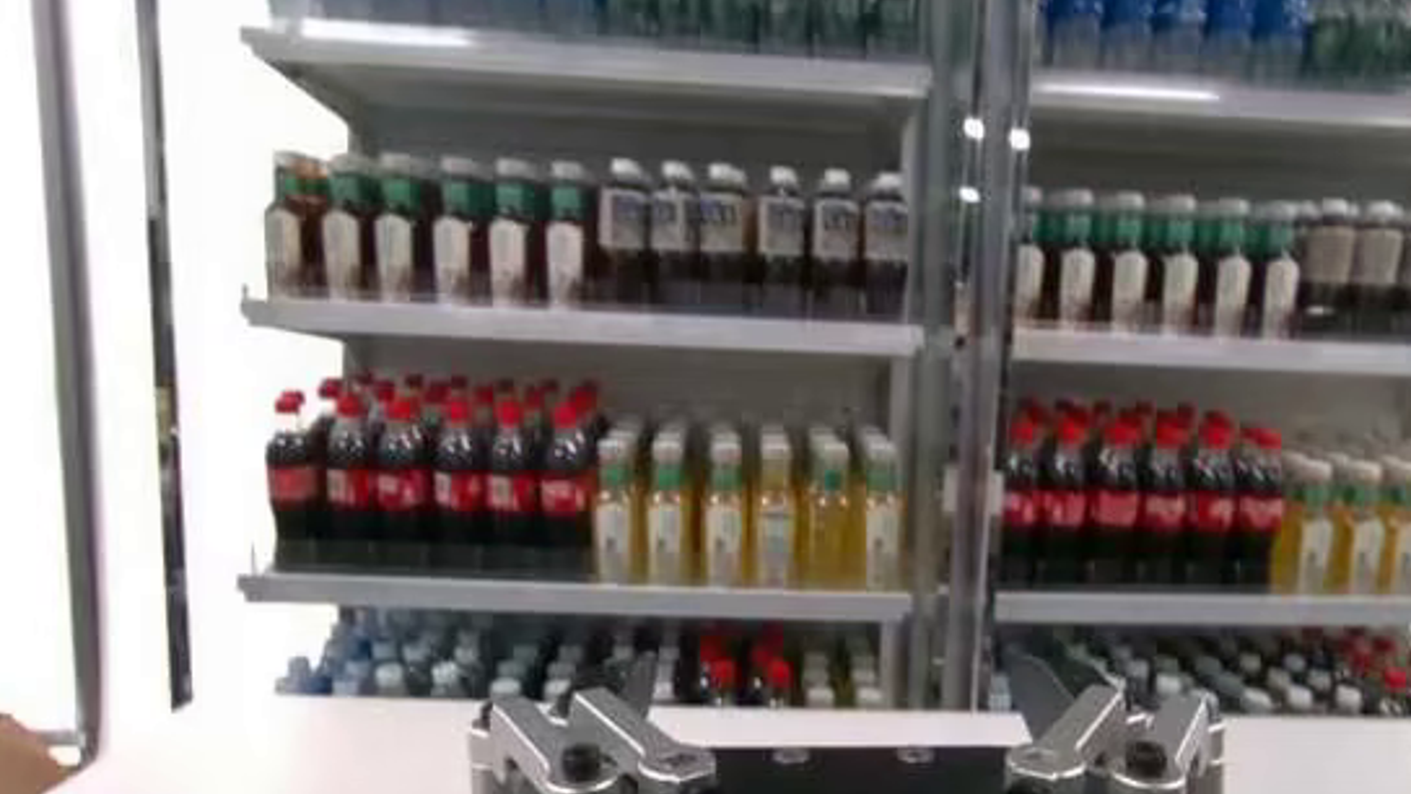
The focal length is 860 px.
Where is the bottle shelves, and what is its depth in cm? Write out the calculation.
Location: (836, 336)
Edges: (241, 312), (918, 342)
Apparent size = √((918 - 241)² + (342 - 312)²) = 678 px
Physical size ≈ 88.1 cm
Depth = focal length × physical size / apparent size = 860 × 88.1 / 678 = 111.7 cm
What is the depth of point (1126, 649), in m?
1.338
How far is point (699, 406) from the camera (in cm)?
144.5
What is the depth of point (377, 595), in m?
1.105
